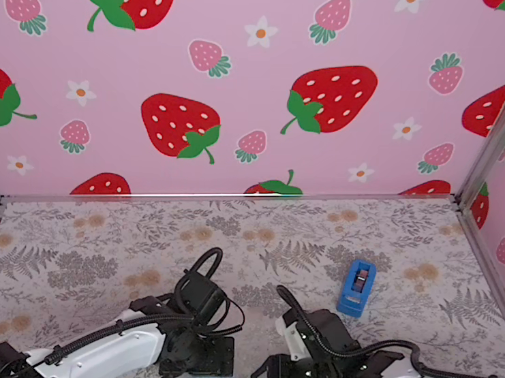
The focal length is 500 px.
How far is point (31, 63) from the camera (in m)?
0.993
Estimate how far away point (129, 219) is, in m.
1.199
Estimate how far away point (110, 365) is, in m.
0.556
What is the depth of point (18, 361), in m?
0.488
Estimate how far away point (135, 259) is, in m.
1.125
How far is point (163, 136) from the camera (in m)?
1.146
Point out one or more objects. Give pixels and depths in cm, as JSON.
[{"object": "blue tape dispenser", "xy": [358, 287], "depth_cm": 102.8}]
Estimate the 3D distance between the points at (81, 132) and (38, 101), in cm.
11.2
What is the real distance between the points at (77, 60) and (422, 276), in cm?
85.8
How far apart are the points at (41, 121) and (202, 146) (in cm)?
36.5
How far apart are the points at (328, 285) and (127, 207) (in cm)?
51.6
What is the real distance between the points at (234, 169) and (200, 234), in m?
0.182
